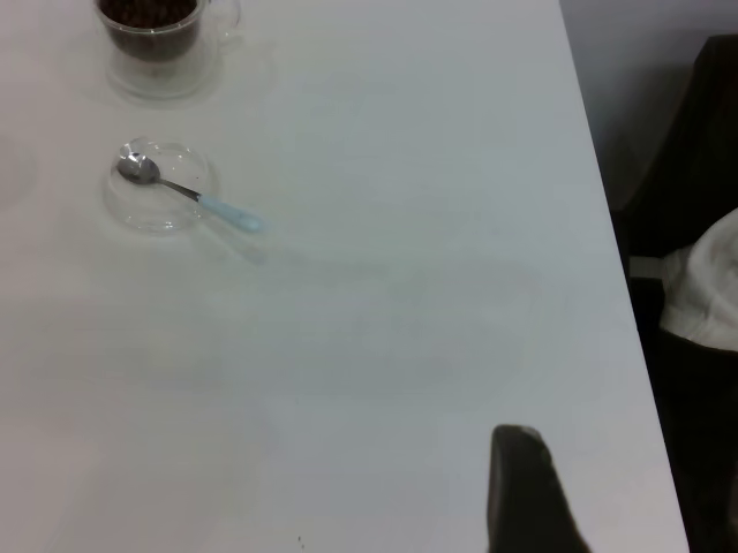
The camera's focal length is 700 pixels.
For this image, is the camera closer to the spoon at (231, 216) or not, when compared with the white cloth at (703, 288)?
Yes.
